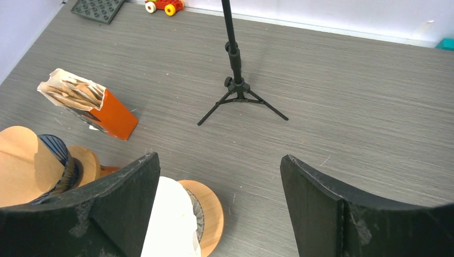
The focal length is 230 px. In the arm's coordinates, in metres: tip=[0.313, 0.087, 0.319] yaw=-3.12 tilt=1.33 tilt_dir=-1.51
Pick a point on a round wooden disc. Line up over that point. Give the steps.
Round wooden disc: pixel (205, 195)
Going straight down, the gripper lands at: (244, 213)
Offset right in the image: about -0.053 m
Offset up in the image: about 0.017 m
Image right, in the arm's axes = (cos(yaw), sin(yaw)) = (cos(-3.12), sin(-3.12)) = (-1.000, -0.022)
Image up, in the arm's axes = (-sin(yaw), cos(yaw)) = (0.022, -1.000)
Move = offset right * image right + offset up * image up = -0.053 * (-1.000, -0.022) + 0.017 * (0.022, -1.000) = (0.053, -0.016) m
Goal = tip + move = (0.313, 0.087) + (0.053, -0.016) = (0.366, 0.071) m
Distance to move = sqrt(0.053^2 + (-0.016)^2) = 0.055 m
Lined up to begin with (within 0.02 m)? 0.055 >= 0.02, so no
